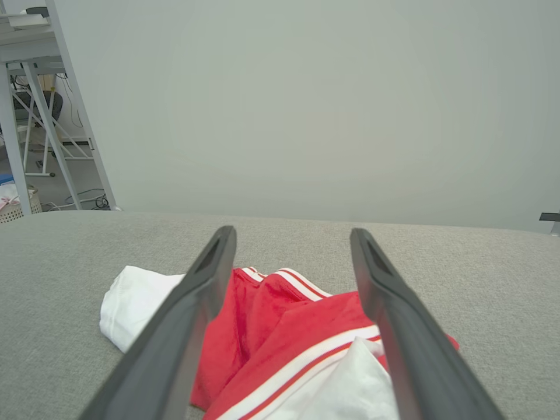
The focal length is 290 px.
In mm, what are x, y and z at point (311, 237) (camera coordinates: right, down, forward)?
(49, 43, 437)

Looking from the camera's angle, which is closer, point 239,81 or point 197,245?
point 197,245

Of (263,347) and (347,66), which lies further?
(347,66)

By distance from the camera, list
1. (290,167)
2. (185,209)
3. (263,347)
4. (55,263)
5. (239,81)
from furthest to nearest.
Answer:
(185,209) → (290,167) → (239,81) → (55,263) → (263,347)

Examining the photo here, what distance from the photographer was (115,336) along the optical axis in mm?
260

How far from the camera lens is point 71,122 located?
8.689ft

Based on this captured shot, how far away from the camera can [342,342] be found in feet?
0.694

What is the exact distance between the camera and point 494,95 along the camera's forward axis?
1.816 feet

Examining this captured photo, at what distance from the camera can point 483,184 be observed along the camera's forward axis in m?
0.634

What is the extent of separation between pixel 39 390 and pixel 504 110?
0.818m

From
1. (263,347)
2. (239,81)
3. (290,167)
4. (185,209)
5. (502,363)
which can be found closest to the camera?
(263,347)

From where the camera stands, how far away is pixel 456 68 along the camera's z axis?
0.547 meters

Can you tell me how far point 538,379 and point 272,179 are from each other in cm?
60.5

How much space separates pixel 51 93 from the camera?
81.17 inches

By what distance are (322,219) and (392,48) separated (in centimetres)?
41.4

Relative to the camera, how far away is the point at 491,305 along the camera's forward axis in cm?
29.4

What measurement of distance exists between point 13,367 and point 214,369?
20.5cm

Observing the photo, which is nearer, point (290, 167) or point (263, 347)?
point (263, 347)

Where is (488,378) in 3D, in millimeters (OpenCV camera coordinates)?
(169, 137, 224)

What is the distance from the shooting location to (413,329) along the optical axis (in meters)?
0.067

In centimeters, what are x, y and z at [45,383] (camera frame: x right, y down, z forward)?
(-20.3, 15.0, 23.9)

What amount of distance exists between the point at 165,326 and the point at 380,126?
2.116ft

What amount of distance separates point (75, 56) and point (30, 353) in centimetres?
73.1
